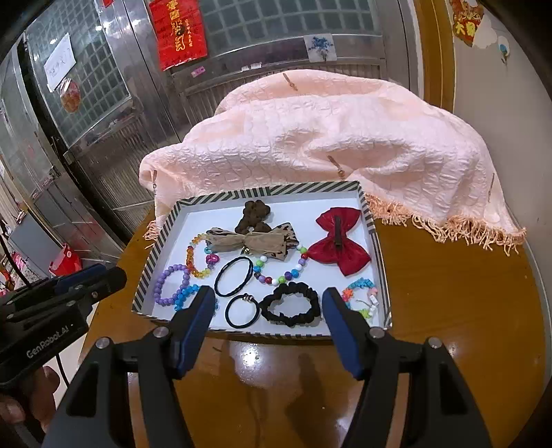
1. How do the spot at pixel (199,68) and the small metal clasp at pixel (242,311) compare, which is closer to the camera?
the small metal clasp at pixel (242,311)
2. How do the spot at pixel (431,150) and the spot at pixel (205,61) compare, which is closer to the camera?
the spot at pixel (431,150)
3. How do the spot at pixel (149,110) and the spot at pixel (321,82) compare, which is closer to the camera?
the spot at pixel (321,82)
4. How do the spot at pixel (224,315) and the spot at pixel (97,146) compare, which is closer to the camera?
the spot at pixel (224,315)
